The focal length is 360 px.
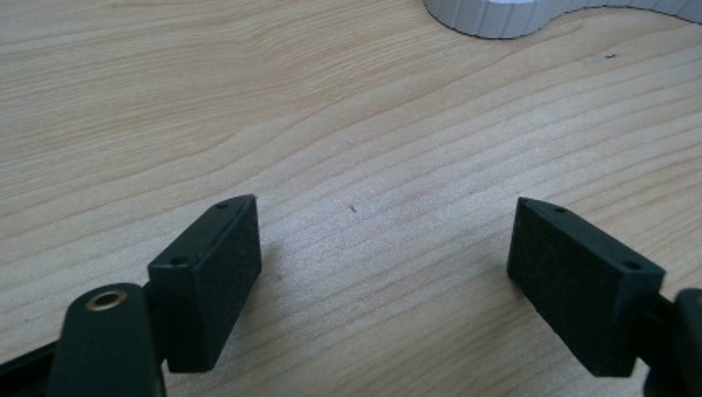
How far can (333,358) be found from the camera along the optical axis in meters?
0.096

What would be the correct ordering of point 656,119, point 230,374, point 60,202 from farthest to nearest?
point 656,119, point 60,202, point 230,374

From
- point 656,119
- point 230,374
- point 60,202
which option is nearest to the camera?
point 230,374

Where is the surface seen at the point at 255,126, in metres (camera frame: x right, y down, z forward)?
(-0.035, -0.026, 0.131)

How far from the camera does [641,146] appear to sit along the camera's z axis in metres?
0.129

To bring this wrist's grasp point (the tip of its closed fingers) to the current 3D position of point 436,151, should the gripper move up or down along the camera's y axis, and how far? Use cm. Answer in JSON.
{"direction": "up", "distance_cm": 2.4}

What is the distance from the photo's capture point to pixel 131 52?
149mm

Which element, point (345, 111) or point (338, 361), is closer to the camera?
point (338, 361)

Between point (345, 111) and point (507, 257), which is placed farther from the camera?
point (345, 111)

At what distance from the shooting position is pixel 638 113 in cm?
13.7

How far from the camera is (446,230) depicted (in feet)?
0.372

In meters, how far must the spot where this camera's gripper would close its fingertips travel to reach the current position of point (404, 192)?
0.014

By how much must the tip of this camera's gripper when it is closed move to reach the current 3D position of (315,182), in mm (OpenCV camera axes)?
(-22, -13, 7)

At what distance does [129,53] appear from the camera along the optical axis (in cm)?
14.8

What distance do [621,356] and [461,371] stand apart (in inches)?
1.68

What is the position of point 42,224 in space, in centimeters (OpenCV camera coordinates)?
(-9.7, 0.8, 11.2)

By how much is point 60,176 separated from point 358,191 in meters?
0.100

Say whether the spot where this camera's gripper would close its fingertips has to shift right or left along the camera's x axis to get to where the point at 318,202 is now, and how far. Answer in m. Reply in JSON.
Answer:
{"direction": "left", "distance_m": 0.020}

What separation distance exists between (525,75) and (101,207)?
16.3 cm

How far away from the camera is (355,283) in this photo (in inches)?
4.14

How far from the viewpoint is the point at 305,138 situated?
12.9cm

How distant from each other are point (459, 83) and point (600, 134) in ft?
0.180

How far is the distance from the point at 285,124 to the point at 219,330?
83mm

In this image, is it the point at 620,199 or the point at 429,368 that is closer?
the point at 429,368

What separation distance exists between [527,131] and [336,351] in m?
0.102

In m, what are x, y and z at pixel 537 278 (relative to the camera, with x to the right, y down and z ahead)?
(0.041, 0.017, 0.078)

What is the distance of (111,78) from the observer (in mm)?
141
